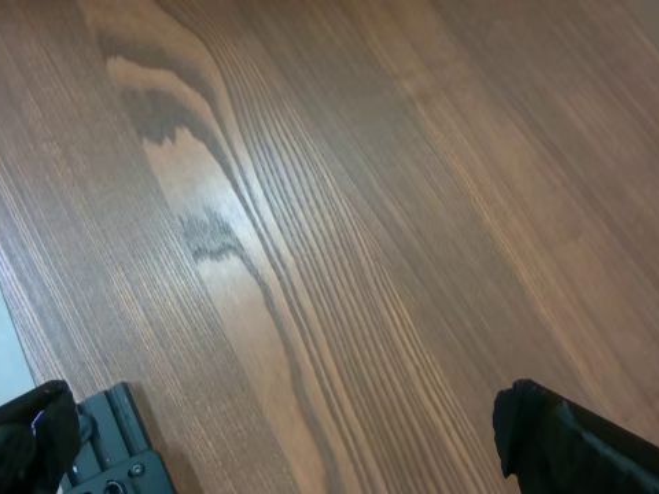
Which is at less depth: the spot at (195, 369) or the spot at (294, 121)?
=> The spot at (195, 369).
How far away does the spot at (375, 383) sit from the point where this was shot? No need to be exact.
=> 0.38 m.
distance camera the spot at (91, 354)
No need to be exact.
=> 0.33 m.
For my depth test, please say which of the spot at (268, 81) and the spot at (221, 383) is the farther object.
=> The spot at (268, 81).
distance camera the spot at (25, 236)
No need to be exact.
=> 0.34 m.
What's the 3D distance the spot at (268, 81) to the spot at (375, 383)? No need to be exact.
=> 0.31 m.
